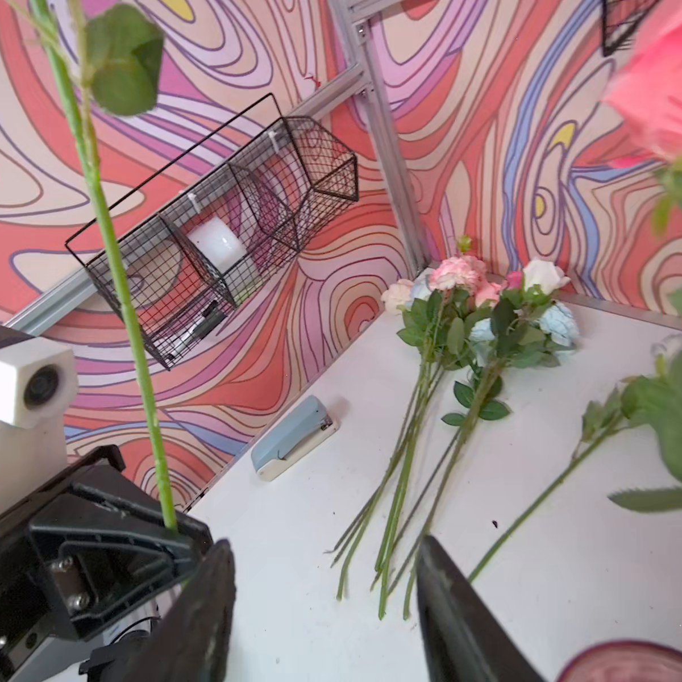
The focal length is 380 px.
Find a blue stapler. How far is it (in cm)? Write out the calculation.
Position in the image: (292, 437)
Edges: (255, 468), (326, 410)
Apparent size = sqrt((326 - 255)^2 + (468 - 410)^2) = 92 px
Actual size: about 14.2 cm
Depth = focal length * actual size / apparent size = 380 * 14.2 / 92 = 58.7 cm
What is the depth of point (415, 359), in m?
0.673
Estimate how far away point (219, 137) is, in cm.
56.0
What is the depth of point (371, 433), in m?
0.609
